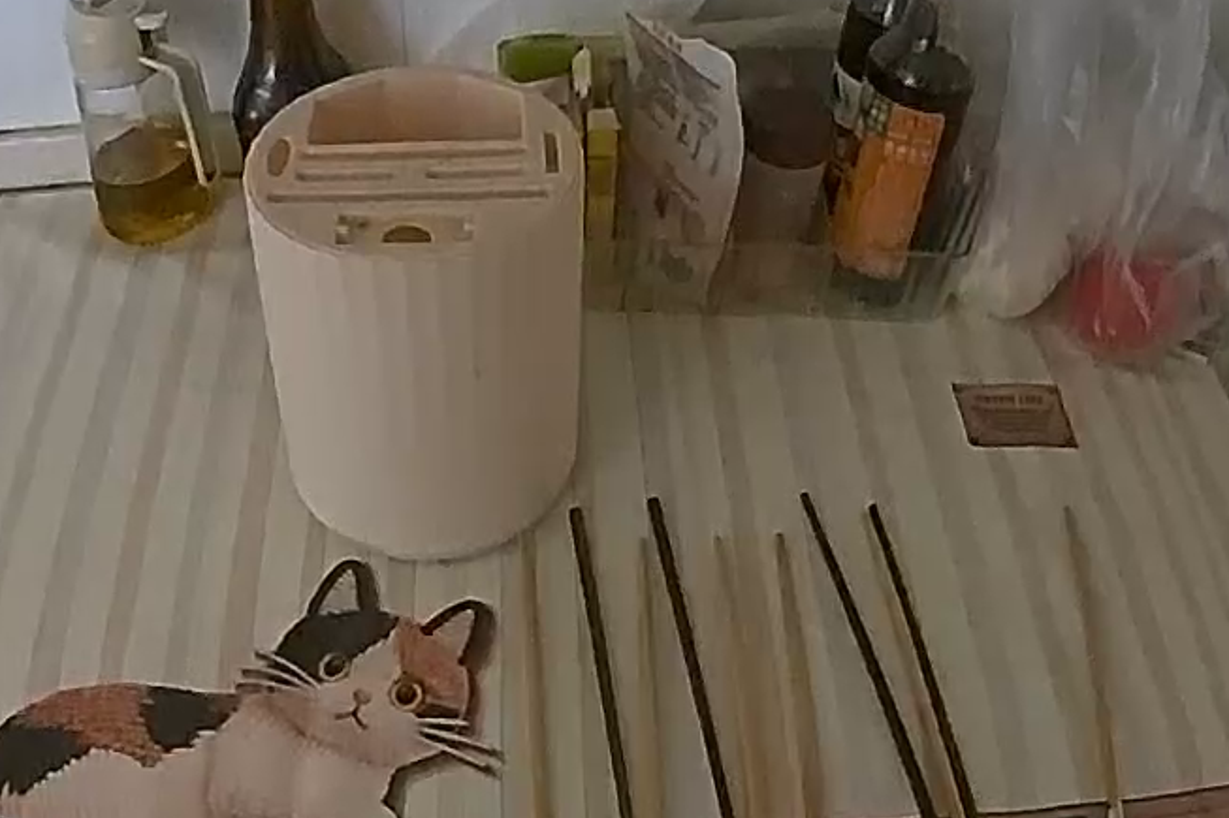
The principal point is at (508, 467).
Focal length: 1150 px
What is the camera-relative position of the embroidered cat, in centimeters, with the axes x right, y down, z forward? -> (-18.6, 13.9, 51.1)
